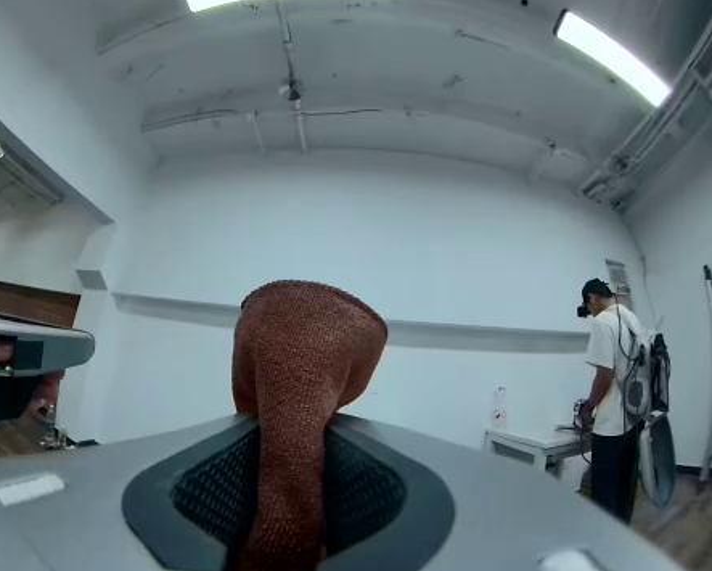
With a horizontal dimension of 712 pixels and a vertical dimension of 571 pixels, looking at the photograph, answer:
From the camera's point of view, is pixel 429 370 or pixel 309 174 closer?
pixel 429 370

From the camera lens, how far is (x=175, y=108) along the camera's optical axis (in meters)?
1.62

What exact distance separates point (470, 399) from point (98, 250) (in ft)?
10.44

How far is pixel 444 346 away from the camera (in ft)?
5.53

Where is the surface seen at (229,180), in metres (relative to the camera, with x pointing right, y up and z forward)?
(-1.107, 0.970, 1.905)

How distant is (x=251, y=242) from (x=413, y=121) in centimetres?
167.3

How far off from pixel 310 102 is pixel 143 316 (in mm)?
2291

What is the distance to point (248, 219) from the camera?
176.4 cm

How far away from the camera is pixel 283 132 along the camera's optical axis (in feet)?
6.36

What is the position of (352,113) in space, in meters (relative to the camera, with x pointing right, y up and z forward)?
(0.028, 1.424, 1.816)

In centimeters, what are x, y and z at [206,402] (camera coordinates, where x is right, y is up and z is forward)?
(-101.7, -83.4, 137.6)

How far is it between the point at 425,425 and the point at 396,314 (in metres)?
0.76

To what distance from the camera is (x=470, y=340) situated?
1.72 meters

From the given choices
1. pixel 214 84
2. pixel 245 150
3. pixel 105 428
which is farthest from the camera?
pixel 245 150

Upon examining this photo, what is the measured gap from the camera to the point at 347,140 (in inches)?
80.93

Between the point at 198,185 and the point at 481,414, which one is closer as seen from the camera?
the point at 481,414

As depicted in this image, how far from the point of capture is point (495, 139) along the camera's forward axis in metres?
1.95

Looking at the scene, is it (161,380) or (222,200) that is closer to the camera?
(161,380)

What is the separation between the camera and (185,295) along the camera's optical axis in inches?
58.73

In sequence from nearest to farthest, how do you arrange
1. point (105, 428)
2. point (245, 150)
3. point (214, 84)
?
point (105, 428), point (214, 84), point (245, 150)

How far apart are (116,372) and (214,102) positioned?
101.18 inches

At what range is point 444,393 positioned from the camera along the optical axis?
5.155ft

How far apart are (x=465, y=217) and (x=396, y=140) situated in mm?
906
